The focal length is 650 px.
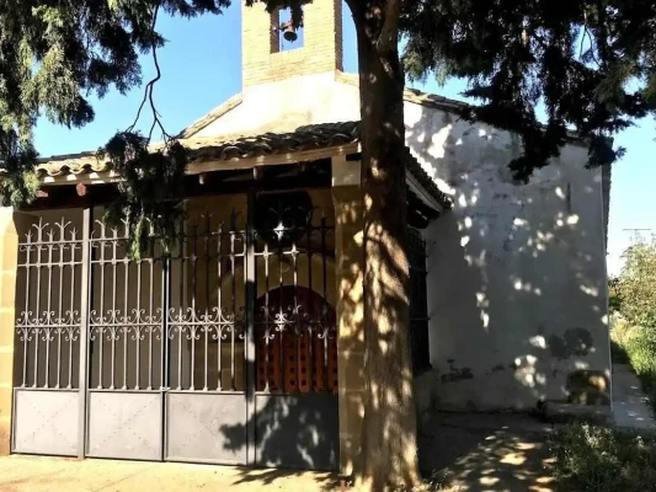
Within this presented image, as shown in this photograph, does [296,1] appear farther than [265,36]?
No

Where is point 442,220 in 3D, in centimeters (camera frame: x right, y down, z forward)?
(164, -36, 938)

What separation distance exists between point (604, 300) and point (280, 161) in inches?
203

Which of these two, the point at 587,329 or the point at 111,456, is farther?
the point at 587,329

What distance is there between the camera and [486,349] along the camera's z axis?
908cm

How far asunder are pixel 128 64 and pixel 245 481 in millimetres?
3766

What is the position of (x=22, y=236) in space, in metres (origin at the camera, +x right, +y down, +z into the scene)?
(-3.43, -0.10, 7.09)

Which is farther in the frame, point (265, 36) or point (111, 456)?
point (265, 36)

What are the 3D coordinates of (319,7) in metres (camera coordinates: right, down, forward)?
(-0.14, -3.82, 10.34)

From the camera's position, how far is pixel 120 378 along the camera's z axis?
8.47 meters

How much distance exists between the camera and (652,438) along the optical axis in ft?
21.0

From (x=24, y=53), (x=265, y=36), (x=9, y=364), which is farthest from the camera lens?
(x=265, y=36)

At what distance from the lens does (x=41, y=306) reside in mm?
7581

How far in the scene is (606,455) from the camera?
5320mm

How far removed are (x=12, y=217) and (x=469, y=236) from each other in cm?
594

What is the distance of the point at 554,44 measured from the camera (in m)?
6.44

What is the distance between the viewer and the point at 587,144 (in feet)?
27.9

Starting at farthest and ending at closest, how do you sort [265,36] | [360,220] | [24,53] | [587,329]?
[265,36]
[587,329]
[360,220]
[24,53]

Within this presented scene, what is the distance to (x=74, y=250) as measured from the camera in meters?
6.98

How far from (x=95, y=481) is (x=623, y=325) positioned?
20399 mm

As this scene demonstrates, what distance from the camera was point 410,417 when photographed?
16.1 feet

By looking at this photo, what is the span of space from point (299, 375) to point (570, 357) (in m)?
3.98

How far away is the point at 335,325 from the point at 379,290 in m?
1.37
